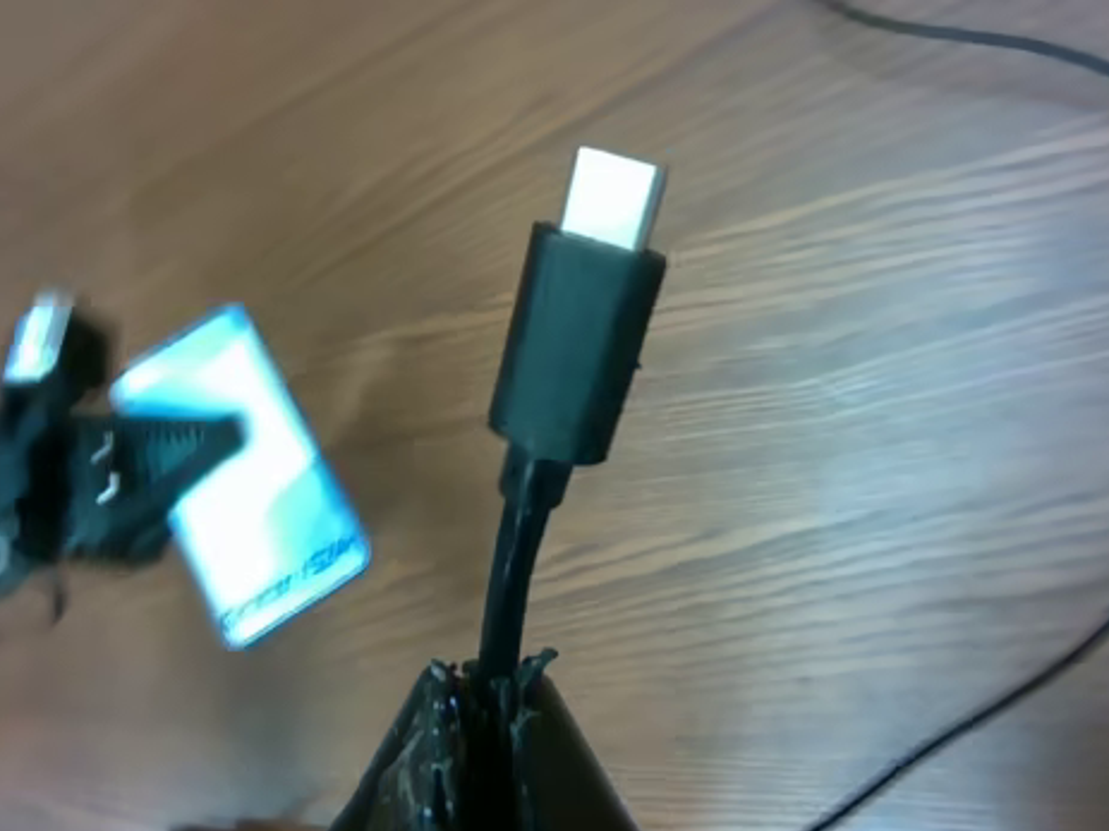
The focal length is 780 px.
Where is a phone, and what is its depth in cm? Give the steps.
Position in the image: (264, 518)
Edge pixels: (172, 510), (309, 436)
Apparent size = √((309 − 172)² + (510 − 436)²) = 156 px
True size ≈ 7.3 cm
Depth = focal length × true size ÷ apparent size = 780 × 7.3 ÷ 156 = 36.5 cm
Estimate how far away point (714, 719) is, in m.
0.418
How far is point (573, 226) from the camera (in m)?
0.080
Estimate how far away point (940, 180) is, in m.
0.376
